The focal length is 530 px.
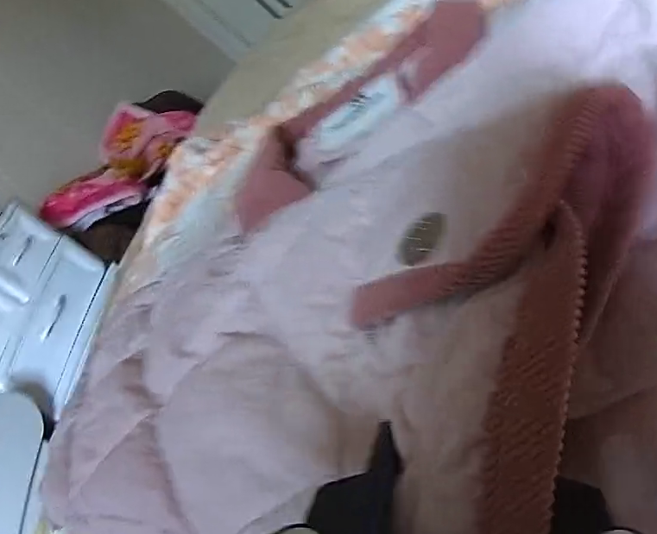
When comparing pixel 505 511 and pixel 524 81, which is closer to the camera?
pixel 505 511

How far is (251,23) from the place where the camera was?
3.138m

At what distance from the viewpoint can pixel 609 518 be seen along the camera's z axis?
0.242 ft

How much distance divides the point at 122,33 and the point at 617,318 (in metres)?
3.171

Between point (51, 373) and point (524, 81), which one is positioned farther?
point (51, 373)

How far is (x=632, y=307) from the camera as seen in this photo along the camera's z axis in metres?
0.118

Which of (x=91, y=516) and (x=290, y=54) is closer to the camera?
(x=91, y=516)

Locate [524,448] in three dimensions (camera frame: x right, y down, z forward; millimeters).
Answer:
(33, 32, 84)

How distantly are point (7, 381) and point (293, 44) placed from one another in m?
1.143

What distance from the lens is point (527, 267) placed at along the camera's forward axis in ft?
0.353

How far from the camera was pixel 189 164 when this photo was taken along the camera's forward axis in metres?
0.716

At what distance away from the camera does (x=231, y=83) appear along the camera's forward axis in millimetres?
1267

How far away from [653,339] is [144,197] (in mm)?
1845

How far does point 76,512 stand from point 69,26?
2.903 metres

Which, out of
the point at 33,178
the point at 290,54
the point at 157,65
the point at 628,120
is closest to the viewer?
the point at 628,120

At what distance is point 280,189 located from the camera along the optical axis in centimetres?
37.8

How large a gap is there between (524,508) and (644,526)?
49mm

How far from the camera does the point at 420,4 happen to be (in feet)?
1.650

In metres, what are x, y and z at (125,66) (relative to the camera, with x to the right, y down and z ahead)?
(-1.153, -1.077, 2.604)

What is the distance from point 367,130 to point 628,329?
276 mm

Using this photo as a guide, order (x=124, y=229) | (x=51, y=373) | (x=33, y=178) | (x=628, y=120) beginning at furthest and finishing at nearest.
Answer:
(x=33, y=178) → (x=124, y=229) → (x=51, y=373) → (x=628, y=120)

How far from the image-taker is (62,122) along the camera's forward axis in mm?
2176

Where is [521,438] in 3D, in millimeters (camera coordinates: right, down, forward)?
(33, 30, 86)
